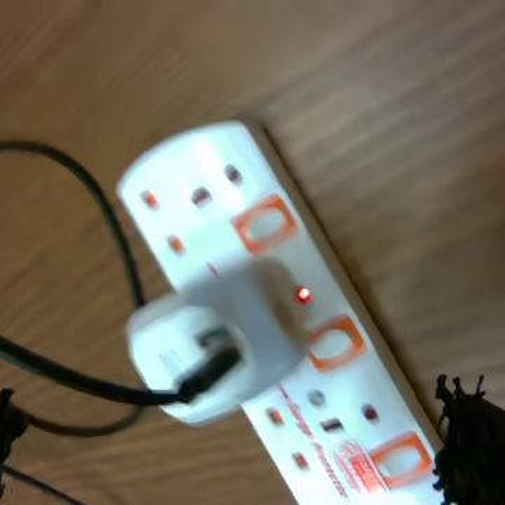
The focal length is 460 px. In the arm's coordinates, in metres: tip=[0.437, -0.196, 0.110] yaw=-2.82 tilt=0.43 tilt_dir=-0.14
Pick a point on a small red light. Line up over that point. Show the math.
Small red light: at (302, 293)
Spot straight below the gripper: (324, 287)
Offset right in the picture ≈ -0.007 m
Offset up in the picture ≈ -0.003 m
Picture right, in the arm's axes = (cos(yaw), sin(yaw)) = (cos(-2.82), sin(-2.82)) = (-0.949, -0.316)
Picture up, in the arm's axes = (-sin(yaw), cos(yaw)) = (0.316, -0.949)
Move = offset right × picture right + offset up × picture up = -0.007 × (-0.949, -0.316) + (-0.003) × (0.316, -0.949) = (0.006, 0.005) m
Target = tip + move = (0.437, -0.196) + (0.006, 0.005) = (0.443, -0.191) m
Distance to move = √(0.006² + 0.005²) = 0.008 m
Lined up before moving (within 0.02 m)? 0.008 < 0.02, so yes
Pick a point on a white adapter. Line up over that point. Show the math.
White adapter: at (237, 310)
Spot straight below the gripper: (324, 287)
Offset right in the picture ≈ -0.021 m
Offset up in the picture ≈ 0.000 m
Picture right, in the arm's axes = (cos(yaw), sin(yaw)) = (cos(-2.82), sin(-2.82)) = (-0.949, -0.316)
Picture up, in the arm's axes = (-sin(yaw), cos(yaw)) = (0.316, -0.949)
Move = offset right × picture right + offset up × picture up = -0.021 × (-0.949, -0.316) + 0.000 × (0.316, -0.949) = (0.020, 0.007) m
Target = tip + move = (0.437, -0.196) + (0.020, 0.007) = (0.457, -0.189) m
Distance to move = √(0.020² + 0.007²) = 0.021 m
Lined up before moving (within 0.02 m)? 0.021 ≥ 0.02, so no
